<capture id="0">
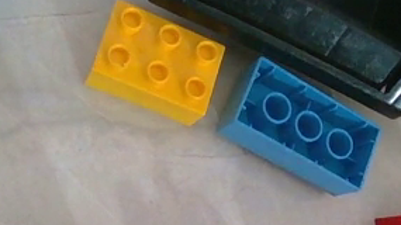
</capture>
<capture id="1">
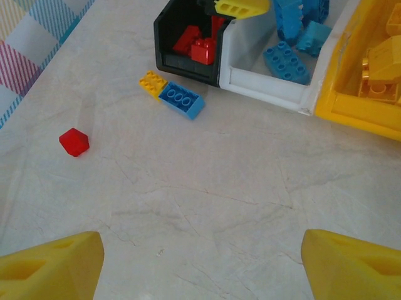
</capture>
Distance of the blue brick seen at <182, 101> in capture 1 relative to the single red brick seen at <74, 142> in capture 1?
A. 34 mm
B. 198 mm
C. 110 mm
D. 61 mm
B
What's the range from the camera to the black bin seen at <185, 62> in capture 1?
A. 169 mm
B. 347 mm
B
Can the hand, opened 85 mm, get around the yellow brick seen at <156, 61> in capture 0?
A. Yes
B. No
A
